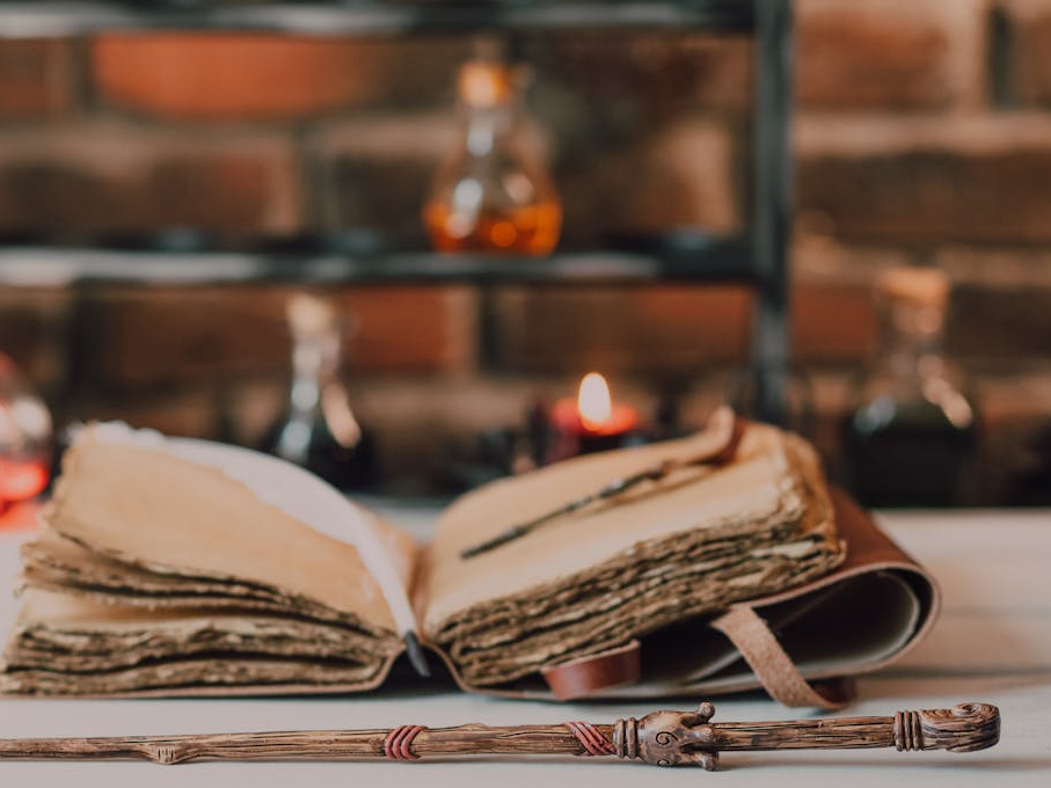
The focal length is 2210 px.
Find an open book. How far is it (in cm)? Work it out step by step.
Location: (475, 592)
Opposite edges: (23, 578), (927, 578)
Size in pixels = 927 − 23 = 904 px
Actual size ≈ 29.5 cm
Distance from the camera = focal length × actual size / size in pixels = 2210 × 29.5 / 904 = 72.1 cm
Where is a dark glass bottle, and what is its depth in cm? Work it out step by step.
Location: (912, 405)
Opposite edges: (910, 504), (914, 268)
Size in pixels = √((914 − 910)² + (504 − 268)²) = 236 px
Actual size ≈ 11.0 cm
Distance from the camera = focal length × actual size / size in pixels = 2210 × 11.0 / 236 = 103.0 cm
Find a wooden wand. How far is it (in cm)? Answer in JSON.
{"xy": [501, 744], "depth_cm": 67.3}
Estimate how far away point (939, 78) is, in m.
1.163
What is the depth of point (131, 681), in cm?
71.8
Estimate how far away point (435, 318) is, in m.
1.194
